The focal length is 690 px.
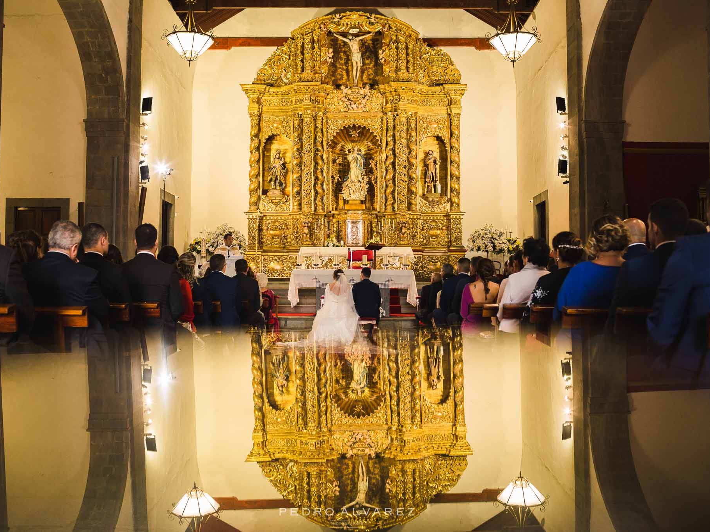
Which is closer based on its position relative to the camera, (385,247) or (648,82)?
(648,82)

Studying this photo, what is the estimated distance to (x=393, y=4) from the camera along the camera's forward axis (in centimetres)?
1464

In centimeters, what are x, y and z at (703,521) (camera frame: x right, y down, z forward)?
(61, 45, 121)

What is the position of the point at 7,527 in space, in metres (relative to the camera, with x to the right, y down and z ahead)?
(-0.59, 0.44, 1.16)

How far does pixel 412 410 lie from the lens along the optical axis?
97.6 inches

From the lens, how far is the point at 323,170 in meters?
17.0

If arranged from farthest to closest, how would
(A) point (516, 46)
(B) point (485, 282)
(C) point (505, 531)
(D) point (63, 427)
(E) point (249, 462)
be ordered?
(A) point (516, 46) > (B) point (485, 282) > (D) point (63, 427) > (E) point (249, 462) > (C) point (505, 531)

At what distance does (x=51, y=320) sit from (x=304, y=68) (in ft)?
44.2

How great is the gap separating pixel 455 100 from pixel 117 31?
29.1ft

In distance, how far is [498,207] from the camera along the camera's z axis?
59.1 feet

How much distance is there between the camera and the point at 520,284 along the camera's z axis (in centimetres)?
642

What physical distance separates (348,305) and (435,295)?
2.31 m

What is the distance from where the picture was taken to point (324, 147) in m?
17.0

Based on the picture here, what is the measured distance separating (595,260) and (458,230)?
1197 centimetres

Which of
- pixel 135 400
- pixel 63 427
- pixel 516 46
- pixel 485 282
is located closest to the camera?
pixel 63 427

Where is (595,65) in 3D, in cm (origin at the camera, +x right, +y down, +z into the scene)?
(386, -322, 1112)

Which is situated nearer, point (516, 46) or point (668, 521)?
point (668, 521)

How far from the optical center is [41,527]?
1172mm

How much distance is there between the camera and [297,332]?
947cm

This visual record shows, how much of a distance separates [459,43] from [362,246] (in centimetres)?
606

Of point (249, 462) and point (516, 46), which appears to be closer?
point (249, 462)

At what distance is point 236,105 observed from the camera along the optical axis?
18060 millimetres

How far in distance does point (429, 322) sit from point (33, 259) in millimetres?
6565
